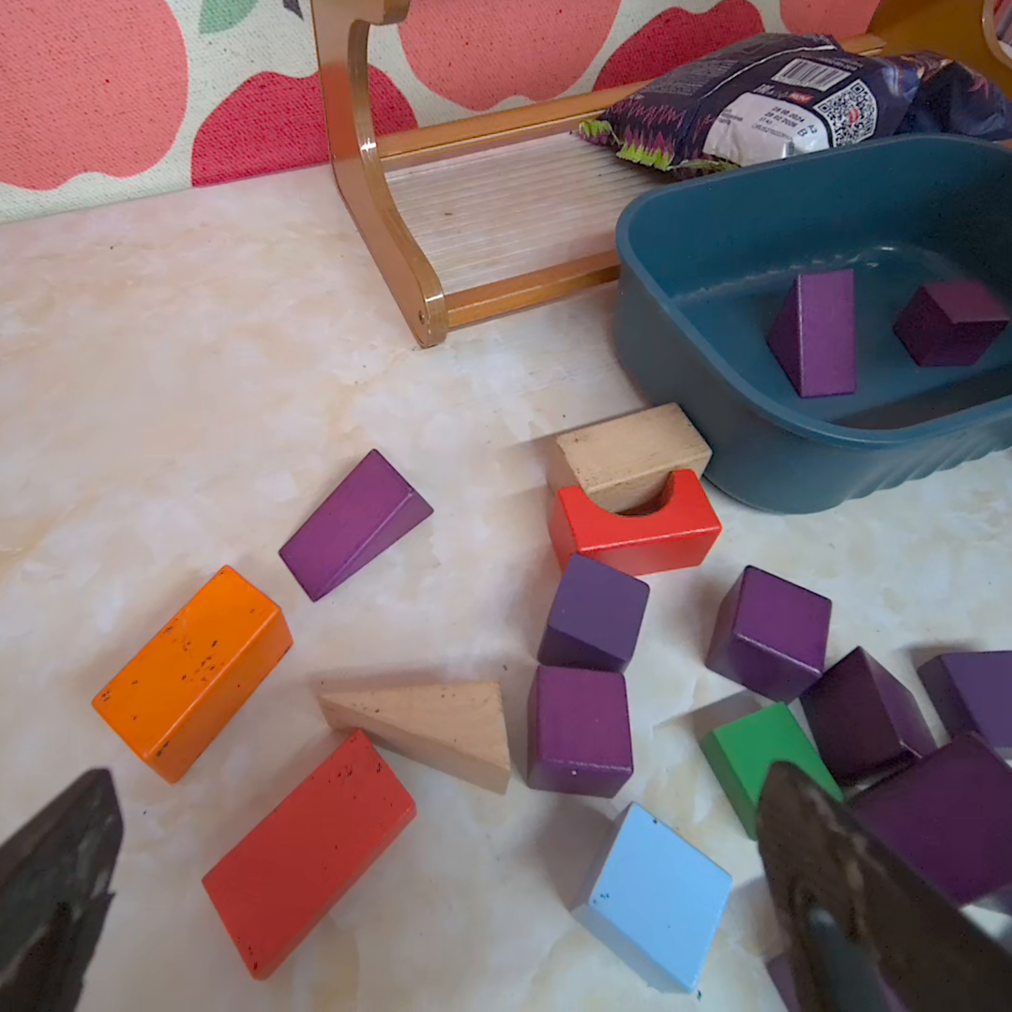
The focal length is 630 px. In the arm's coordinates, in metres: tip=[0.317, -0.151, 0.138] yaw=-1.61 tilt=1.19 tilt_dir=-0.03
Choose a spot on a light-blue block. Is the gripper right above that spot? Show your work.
Light-blue block: pixel (657, 893)
Spot straight below the gripper: (434, 908)
Offset right in the image ≈ 0.060 m
Offset up in the image ≈ 0.000 m
Image right, in the arm's axes = (cos(yaw), sin(yaw)) = (cos(-1.61), sin(-1.61)) = (-0.039, -0.999)
Image up, in the arm's axes = (-sin(yaw), cos(yaw)) = (0.999, -0.039)
Move = offset right · image right + offset up · image up = 0.060 · (-0.039, -0.999) + 0.000 · (0.999, -0.039) = (-0.002, -0.060) m
Goal = tip + move = (0.317, -0.151) + (-0.002, -0.060) = (0.315, -0.211) m
Distance to move = √((-0.002)² + (-0.060)²) = 0.060 m
Lined up (within 0.02 m)? 0.060 ≥ 0.02, so no
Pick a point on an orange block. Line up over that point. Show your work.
Orange block: pixel (191, 672)
Spot straight below the gripper: (434, 908)
Offset right in the image ≈ -0.080 m
Offset up in the image ≈ 0.058 m
Image right, in the arm's axes = (cos(yaw), sin(yaw)) = (cos(-1.61), sin(-1.61)) = (-0.039, -0.999)
Image up, in the arm's axes = (-sin(yaw), cos(yaw)) = (0.999, -0.039)
Move = offset right · image right + offset up · image up = -0.080 · (-0.039, -0.999) + 0.058 · (0.999, -0.039) = (0.061, 0.078) m
Goal = tip + move = (0.317, -0.151) + (0.061, 0.078) = (0.378, -0.073) m
Distance to move = √(0.061² + 0.078²) = 0.099 m
Lined up before the move (within 0.02 m)? 0.099 ≥ 0.02, so no
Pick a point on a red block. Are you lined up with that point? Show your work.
Red block: pixel (311, 851)
Spot straight below the gripper: (434, 908)
Offset right in the image ≈ -0.037 m
Offset up in the image ≈ 0.013 m
Image right, in the arm's axes = (cos(yaw), sin(yaw)) = (cos(-1.61), sin(-1.61)) = (-0.039, -0.999)
Image up, in the arm's axes = (-sin(yaw), cos(yaw)) = (0.999, -0.039)
Move = offset right · image right + offset up · image up = -0.037 · (-0.039, -0.999) + 0.013 · (0.999, -0.039) = (0.014, 0.036) m
Goal = tip + move = (0.317, -0.151) + (0.014, 0.036) = (0.331, -0.115) m
Distance to move = √(0.014² + 0.036²) = 0.039 m
Lined up (within 0.02 m)? 0.039 ≥ 0.02, so no
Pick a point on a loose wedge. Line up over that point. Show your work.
Loose wedge: pixel (354, 540)
Spot straight below the gripper: (434, 908)
Offset right in the image ≈ -0.033 m
Offset up in the image ≈ 0.115 m
Image right, in the arm's axes = (cos(yaw), sin(yaw)) = (cos(-1.61), sin(-1.61)) = (-0.039, -0.999)
Image up, in the arm's axes = (-sin(yaw), cos(yaw)) = (0.999, -0.039)
Move = offset right · image right + offset up · image up = -0.033 · (-0.039, -0.999) + 0.115 · (0.999, -0.039) = (0.116, 0.028) m
Goal = tip + move = (0.317, -0.151) + (0.116, 0.028) = (0.433, -0.123) m
Distance to move = √(0.116² + 0.028²) = 0.119 m
Lined up before the move (within 0.02 m)? 0.119 ≥ 0.02, so no
